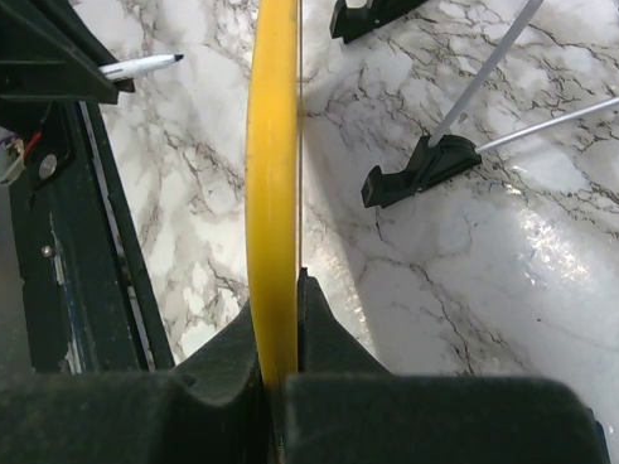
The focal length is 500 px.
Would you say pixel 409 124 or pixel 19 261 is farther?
pixel 19 261

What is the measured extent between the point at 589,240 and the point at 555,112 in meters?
0.079

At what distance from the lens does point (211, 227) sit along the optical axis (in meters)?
0.401

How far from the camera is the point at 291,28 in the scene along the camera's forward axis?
80mm

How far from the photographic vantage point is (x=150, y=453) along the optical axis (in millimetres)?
37

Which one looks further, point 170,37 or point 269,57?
point 170,37

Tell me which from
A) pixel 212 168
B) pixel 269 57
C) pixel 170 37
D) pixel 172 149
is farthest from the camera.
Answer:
pixel 170 37

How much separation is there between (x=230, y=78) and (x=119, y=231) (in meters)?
0.174

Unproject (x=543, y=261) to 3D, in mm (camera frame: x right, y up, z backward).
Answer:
(127, -16, -267)

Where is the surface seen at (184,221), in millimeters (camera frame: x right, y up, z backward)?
(-105, 9, -419)

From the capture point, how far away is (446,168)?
288mm

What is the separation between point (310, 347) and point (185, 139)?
39.0 cm

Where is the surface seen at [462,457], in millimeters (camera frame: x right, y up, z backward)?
(9, -14, -31)

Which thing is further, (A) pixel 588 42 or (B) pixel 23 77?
(B) pixel 23 77

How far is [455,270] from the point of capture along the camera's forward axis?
0.290m

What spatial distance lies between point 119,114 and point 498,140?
390 mm

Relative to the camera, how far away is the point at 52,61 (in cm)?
29.7

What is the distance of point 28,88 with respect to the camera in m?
0.314

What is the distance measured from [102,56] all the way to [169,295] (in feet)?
0.621

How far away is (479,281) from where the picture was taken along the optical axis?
28.2 centimetres

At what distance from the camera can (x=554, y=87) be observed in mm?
290

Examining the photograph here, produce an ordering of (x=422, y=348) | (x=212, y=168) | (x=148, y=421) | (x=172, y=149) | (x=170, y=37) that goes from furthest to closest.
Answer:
(x=170, y=37)
(x=172, y=149)
(x=212, y=168)
(x=422, y=348)
(x=148, y=421)

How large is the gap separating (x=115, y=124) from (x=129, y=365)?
9.99 inches
